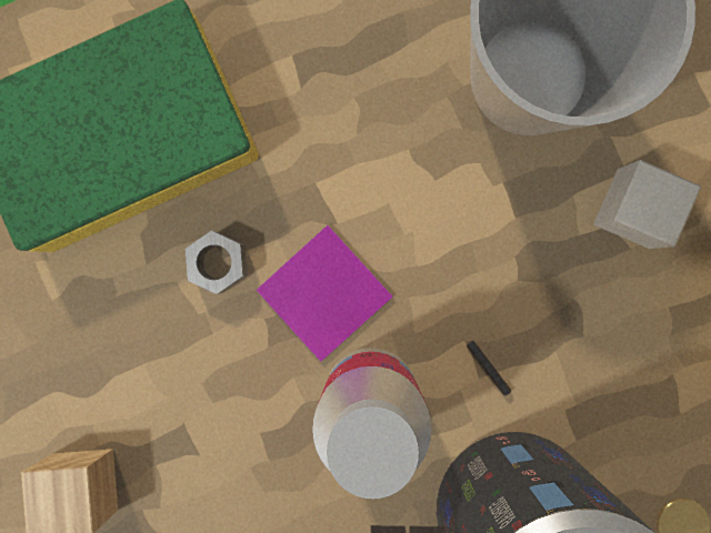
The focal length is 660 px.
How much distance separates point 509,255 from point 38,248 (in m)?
0.218

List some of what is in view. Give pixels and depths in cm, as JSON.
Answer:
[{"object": "block", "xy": [70, 492], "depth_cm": 29.0}, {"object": "cube", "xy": [647, 205], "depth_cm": 28.7}, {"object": "coin", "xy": [683, 518], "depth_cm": 31.2}, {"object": "tile", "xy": [323, 293], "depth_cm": 31.6}, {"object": "bottle", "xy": [371, 423], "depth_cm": 21.5}, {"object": "cup", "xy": [573, 59], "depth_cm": 31.3}]

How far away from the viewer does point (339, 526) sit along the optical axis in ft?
1.041

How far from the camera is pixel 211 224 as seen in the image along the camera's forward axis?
1.048 ft

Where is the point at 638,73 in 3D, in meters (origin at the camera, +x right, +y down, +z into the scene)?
(0.113, -0.077, 0.263)

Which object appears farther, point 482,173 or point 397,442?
point 482,173

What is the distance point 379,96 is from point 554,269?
11.9cm

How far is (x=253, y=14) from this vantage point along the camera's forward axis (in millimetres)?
320

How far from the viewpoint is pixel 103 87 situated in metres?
0.290

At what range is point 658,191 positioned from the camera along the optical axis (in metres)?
0.287

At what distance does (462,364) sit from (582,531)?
0.387 ft

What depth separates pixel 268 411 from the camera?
0.318m

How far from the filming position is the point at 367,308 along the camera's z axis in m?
0.315

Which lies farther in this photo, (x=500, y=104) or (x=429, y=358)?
(x=429, y=358)

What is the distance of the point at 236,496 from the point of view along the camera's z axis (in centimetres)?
31.8

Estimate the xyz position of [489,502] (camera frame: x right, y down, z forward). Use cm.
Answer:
(4.9, 8.7, 24.3)

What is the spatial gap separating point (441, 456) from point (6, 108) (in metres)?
0.255

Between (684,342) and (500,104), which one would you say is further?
(684,342)
